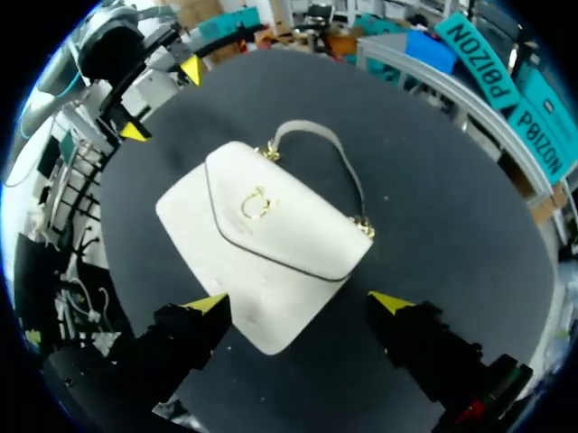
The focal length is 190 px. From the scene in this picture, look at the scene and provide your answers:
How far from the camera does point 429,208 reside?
8.15 inches

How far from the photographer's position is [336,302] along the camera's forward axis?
183 mm

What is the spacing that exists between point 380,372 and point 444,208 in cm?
22.0

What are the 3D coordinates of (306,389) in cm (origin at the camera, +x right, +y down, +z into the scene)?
(0.9, 18.0, 15.1)

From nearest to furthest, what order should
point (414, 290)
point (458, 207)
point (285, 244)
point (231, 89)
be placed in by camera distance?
point (285, 244) < point (414, 290) < point (458, 207) < point (231, 89)

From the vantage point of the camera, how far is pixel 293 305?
0.440ft

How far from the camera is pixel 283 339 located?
4.95 inches

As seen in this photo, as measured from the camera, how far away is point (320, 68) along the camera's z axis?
1.128 ft

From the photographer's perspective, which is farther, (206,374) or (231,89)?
(231,89)

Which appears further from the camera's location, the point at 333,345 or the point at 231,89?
the point at 231,89

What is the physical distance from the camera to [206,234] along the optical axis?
0.522 ft

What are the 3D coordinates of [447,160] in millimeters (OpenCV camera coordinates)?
(242, -105, 229)

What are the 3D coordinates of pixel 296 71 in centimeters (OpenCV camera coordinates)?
(-0.5, -35.7, 34.3)

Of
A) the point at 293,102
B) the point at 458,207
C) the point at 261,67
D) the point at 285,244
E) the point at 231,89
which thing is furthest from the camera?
the point at 261,67

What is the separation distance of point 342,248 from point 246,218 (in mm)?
84

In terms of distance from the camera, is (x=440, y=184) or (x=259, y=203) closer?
(x=259, y=203)

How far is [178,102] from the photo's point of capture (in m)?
0.367

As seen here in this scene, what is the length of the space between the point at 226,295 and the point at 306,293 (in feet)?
0.201

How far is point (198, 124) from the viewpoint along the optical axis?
307 millimetres

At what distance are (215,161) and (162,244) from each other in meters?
0.148

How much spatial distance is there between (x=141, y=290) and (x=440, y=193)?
0.457m

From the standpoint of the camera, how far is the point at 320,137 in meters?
0.259

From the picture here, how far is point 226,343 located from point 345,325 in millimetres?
133
